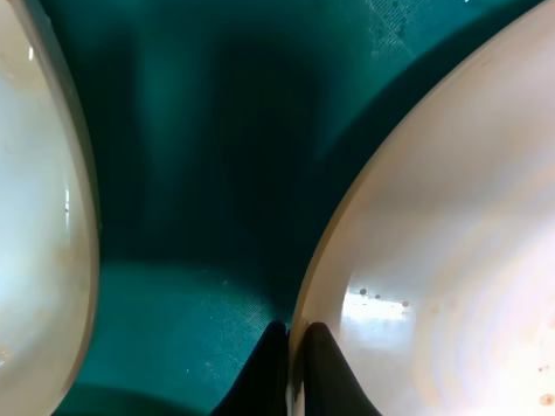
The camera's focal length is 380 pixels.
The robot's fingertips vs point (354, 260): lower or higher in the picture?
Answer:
lower
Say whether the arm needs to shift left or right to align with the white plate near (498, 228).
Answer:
right
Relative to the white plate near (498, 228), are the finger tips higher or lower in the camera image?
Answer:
lower
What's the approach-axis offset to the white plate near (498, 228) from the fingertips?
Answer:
0.011m
